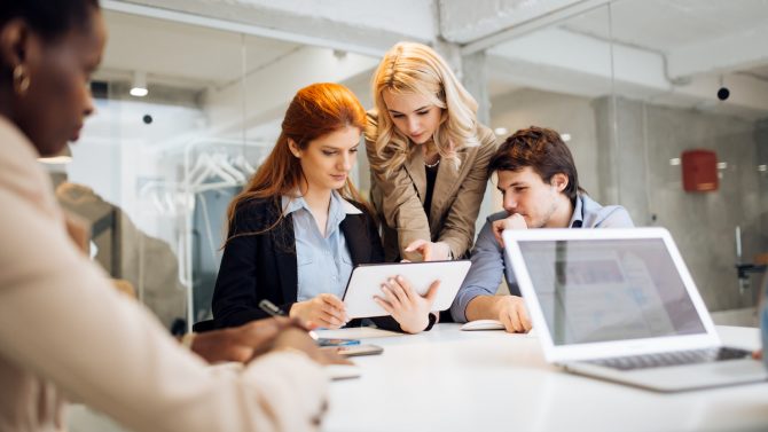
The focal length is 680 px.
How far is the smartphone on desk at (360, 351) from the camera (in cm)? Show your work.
Endpoints: (337, 352), (383, 348)
Physical size ~ 8.7 cm
Size in the image = sqrt((383 - 337)**2 + (352 - 348)**2) = 46 px
Distance = focal length * physical size / size in the image = 680 * 8.7 / 46 = 128.6 cm
